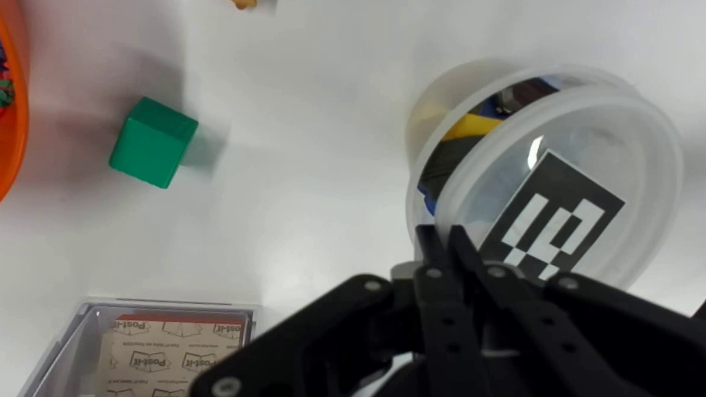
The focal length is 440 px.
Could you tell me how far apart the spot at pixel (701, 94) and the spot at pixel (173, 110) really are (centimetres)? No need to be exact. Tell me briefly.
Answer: The distance is about 31 cm.
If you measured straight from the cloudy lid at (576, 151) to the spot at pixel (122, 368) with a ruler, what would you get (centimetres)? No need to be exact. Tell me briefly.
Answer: Close to 29 cm.
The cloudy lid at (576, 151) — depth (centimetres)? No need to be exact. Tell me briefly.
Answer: 17 cm.
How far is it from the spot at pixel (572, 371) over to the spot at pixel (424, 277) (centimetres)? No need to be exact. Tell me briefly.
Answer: Straight line: 5 cm.
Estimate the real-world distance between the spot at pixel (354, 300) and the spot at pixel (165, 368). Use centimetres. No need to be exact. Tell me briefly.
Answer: roughly 22 cm
